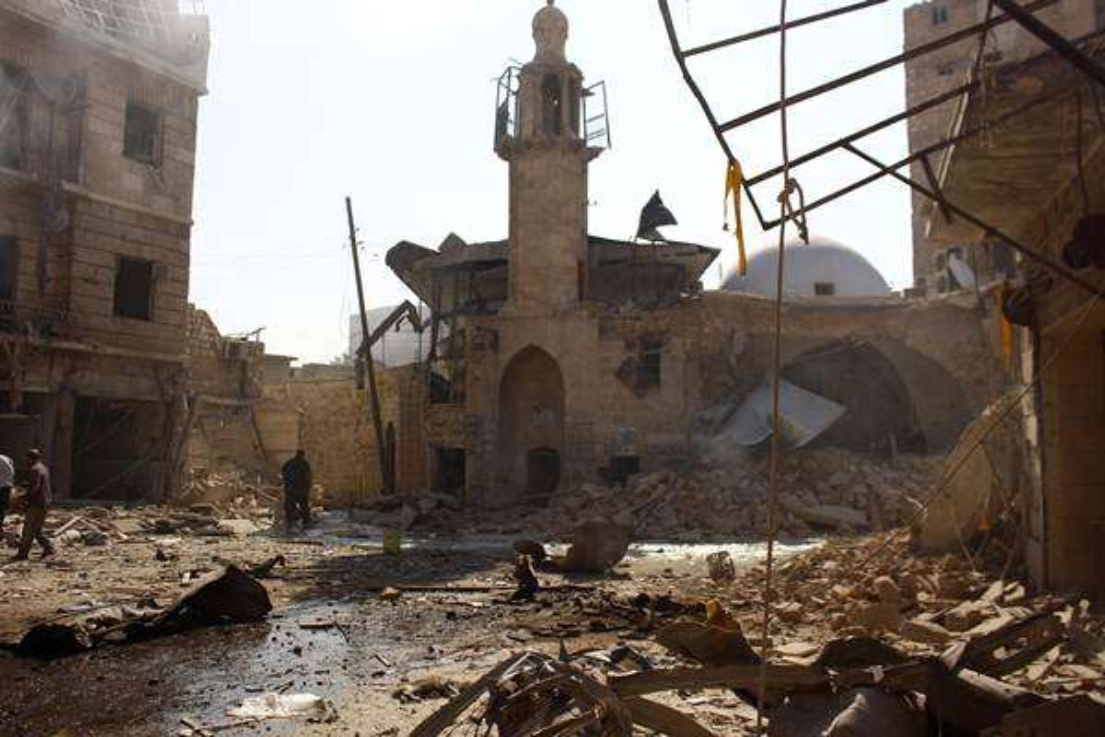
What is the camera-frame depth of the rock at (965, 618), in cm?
634.8
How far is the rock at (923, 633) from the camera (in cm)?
606.6
